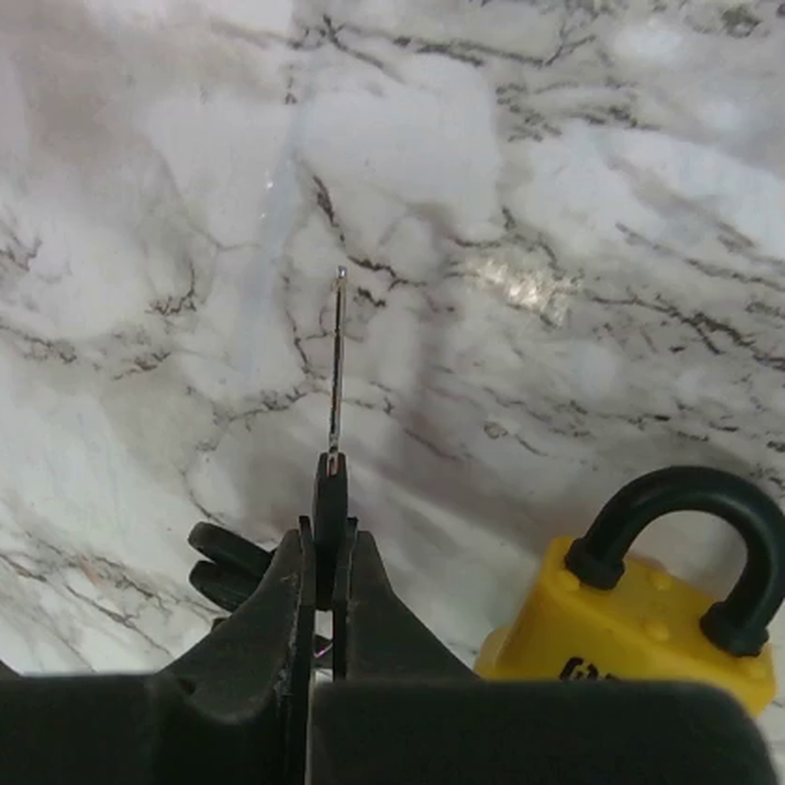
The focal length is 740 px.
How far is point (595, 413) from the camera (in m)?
0.14
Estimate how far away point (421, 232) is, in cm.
14.1
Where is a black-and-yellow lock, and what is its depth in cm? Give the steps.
Position in the image: (604, 615)
Edge pixels: (542, 565), (784, 598)
Size in the image = √((784 - 542)² + (598 - 565)²) = 244 px
True size ≈ 4.1 cm
Depth = focal length × true size / size in the image = 740 × 4.1 / 244 = 12.4 cm
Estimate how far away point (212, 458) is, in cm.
19.5
